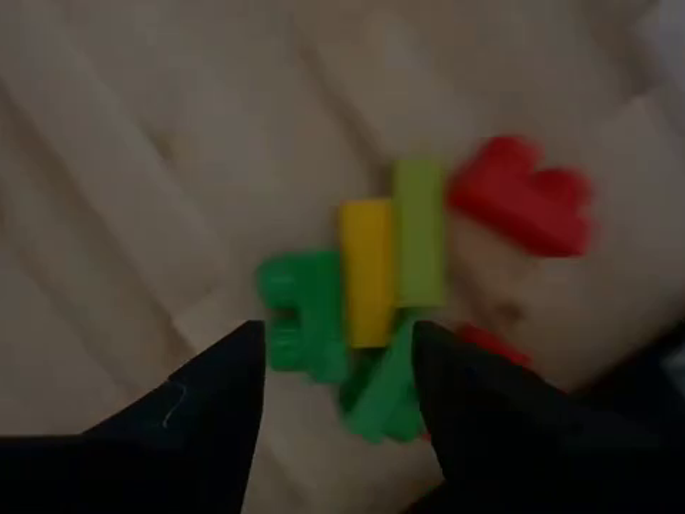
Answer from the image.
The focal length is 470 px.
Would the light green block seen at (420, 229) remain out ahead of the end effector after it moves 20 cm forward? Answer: no
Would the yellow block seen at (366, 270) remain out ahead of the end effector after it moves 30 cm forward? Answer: no
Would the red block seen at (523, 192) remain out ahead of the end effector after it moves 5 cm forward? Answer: yes
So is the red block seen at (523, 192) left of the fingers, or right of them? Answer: right
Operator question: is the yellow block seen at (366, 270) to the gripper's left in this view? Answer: no
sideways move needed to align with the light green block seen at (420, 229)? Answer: right by 4.9 cm
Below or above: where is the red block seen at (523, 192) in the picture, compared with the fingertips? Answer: above
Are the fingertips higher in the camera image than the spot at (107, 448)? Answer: yes
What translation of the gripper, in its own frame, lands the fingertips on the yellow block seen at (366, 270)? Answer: right by 2.3 cm; down by 3.0 cm; forward by 11.6 cm
